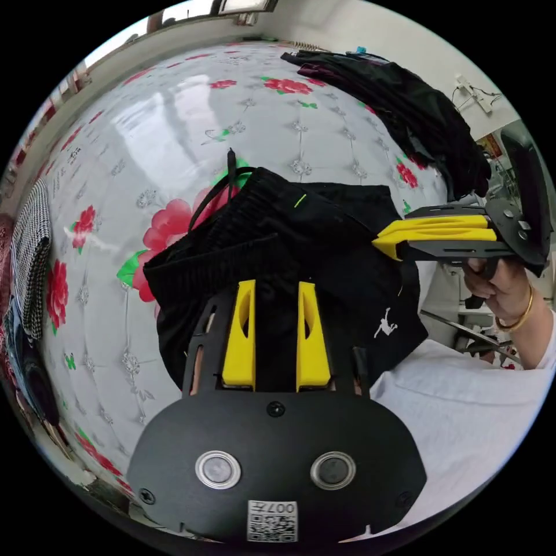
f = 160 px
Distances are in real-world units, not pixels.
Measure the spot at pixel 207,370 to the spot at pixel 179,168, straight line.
~0.271 m

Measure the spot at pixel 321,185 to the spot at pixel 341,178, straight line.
~0.051 m

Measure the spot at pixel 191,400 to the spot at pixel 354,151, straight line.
~0.408 m

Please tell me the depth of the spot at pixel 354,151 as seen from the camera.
~0.243 m

